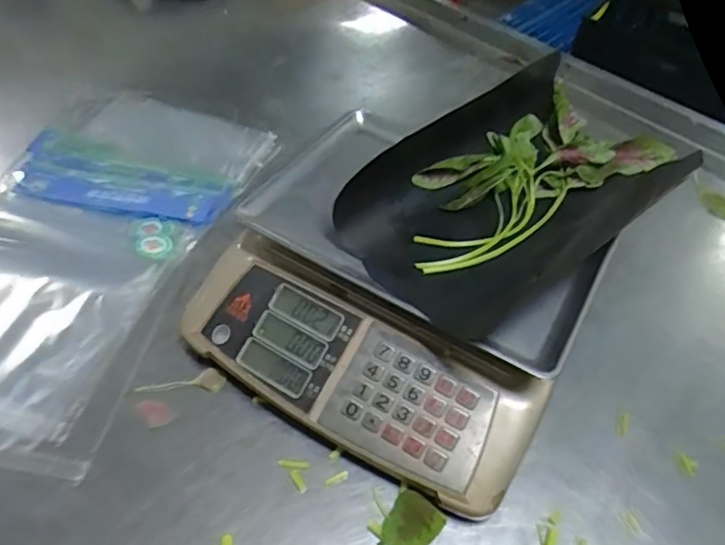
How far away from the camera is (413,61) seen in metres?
1.12

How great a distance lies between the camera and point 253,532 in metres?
0.48

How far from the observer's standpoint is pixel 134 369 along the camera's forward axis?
57.0 cm

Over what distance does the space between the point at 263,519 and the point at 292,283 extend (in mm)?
212

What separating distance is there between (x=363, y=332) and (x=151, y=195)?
1.199ft

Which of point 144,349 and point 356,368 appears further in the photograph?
point 144,349

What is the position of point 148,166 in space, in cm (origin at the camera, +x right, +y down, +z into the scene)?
(-28.4, -14.0, 76.8)

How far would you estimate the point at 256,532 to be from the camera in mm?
476

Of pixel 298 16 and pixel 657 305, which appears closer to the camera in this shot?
pixel 657 305

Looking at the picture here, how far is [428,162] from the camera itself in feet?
2.01

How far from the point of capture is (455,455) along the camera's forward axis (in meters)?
0.49

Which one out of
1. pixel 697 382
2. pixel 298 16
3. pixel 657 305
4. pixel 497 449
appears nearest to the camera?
pixel 497 449

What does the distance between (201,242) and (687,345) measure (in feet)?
1.87

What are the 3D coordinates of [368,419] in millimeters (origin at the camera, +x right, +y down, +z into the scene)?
(5, 131, 514)

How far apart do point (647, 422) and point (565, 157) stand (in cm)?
29.2

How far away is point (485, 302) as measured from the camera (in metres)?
0.52

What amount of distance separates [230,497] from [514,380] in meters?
0.27

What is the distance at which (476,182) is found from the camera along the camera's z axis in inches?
23.35

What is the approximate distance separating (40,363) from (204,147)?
1.228 ft

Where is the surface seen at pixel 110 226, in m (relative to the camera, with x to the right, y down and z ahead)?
(-0.302, -0.055, 0.692)

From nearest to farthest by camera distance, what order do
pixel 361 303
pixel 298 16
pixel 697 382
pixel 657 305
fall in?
pixel 361 303 < pixel 697 382 < pixel 657 305 < pixel 298 16

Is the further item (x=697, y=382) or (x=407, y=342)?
(x=697, y=382)

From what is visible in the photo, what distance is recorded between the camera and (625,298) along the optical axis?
678 mm
